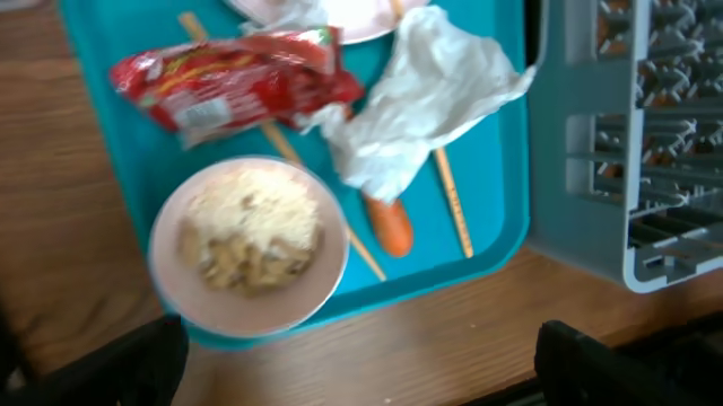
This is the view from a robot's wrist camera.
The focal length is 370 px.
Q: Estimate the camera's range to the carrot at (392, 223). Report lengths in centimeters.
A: roughly 27 cm
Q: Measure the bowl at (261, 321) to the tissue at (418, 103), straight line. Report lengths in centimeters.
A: roughly 18 cm
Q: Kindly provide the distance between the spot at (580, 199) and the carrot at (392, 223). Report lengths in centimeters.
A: roughly 14 cm
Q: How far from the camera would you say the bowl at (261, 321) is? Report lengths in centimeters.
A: roughly 25 cm
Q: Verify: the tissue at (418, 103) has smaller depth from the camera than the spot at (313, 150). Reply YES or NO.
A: YES
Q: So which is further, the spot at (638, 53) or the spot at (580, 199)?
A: the spot at (580, 199)
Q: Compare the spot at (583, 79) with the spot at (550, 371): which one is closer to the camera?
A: the spot at (550, 371)
